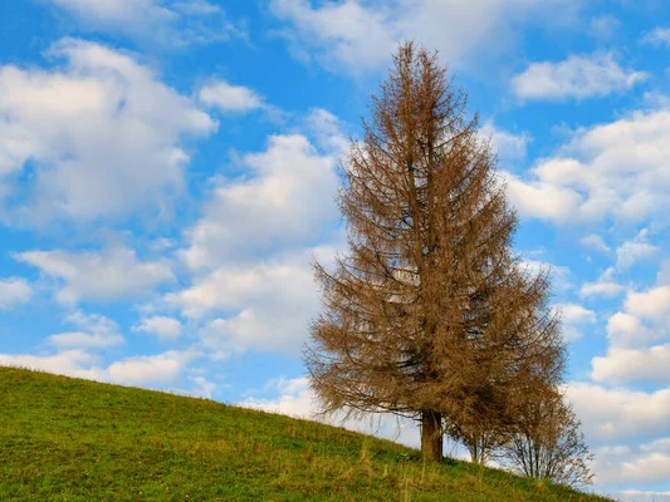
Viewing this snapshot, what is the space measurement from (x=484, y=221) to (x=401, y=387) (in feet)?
17.9

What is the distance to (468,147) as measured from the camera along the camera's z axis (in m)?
20.3

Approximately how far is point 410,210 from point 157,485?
35.9 feet

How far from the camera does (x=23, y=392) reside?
24.0 m

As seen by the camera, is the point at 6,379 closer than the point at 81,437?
No

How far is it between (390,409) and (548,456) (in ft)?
48.6

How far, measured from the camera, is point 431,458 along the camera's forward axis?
19361mm

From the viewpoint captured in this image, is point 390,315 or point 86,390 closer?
point 390,315

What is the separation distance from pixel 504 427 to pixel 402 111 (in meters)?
10.2

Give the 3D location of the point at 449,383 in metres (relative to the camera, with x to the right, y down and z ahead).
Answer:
(3.01, 3.49, 17.22)

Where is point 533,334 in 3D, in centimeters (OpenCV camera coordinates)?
(564, 237, 1855)

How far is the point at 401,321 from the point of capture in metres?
18.8

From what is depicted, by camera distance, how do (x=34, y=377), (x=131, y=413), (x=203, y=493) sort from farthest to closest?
(x=34, y=377)
(x=131, y=413)
(x=203, y=493)

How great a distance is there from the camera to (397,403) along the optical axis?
61.7ft

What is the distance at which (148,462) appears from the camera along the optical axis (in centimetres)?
1490

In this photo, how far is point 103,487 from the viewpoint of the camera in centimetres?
1303

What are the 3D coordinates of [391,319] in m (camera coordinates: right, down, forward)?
(1.63, 1.96, 18.78)

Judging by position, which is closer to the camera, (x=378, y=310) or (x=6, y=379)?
(x=378, y=310)

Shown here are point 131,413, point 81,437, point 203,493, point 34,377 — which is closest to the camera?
point 203,493

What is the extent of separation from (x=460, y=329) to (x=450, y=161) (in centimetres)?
528

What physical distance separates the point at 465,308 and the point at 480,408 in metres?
2.85

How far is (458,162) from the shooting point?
65.5 feet

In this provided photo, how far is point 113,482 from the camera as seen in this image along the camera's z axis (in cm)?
1335
